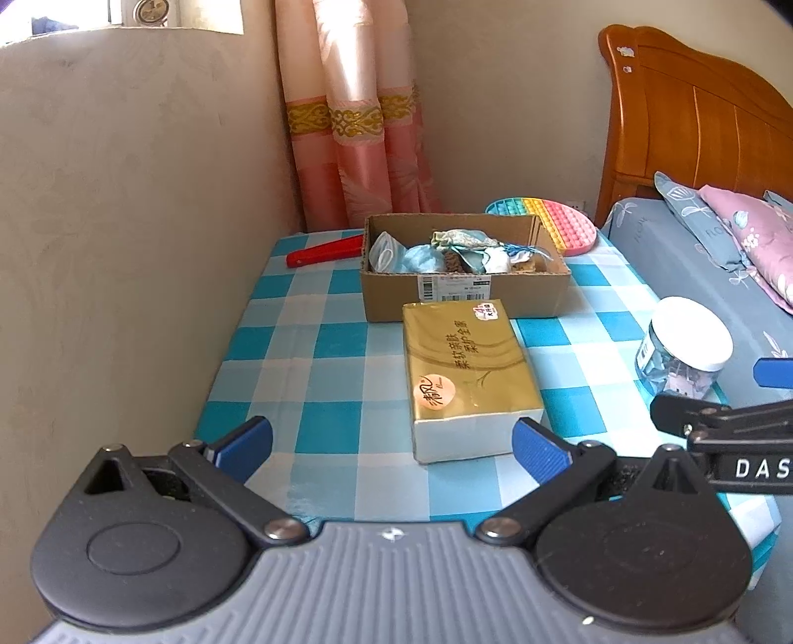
Which is nearest the camera out of the gold tissue pack at pixel [472, 383] and the cardboard box at pixel [524, 294]?

The gold tissue pack is nearer the lens.

